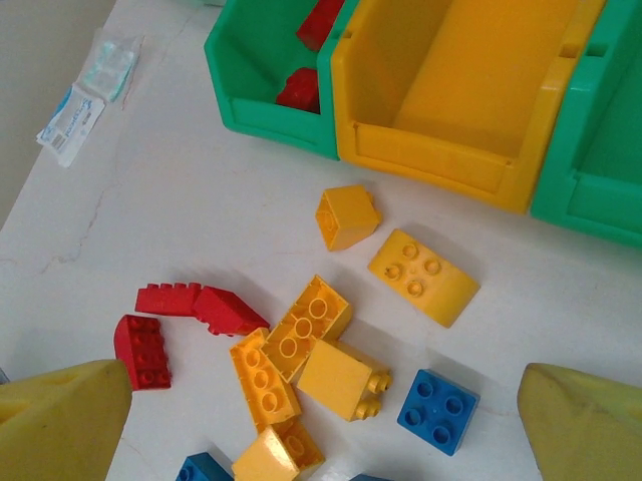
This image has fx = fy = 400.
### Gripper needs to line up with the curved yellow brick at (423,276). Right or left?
right

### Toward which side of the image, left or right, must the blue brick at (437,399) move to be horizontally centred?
left

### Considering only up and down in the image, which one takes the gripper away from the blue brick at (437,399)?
up

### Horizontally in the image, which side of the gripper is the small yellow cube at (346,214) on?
right

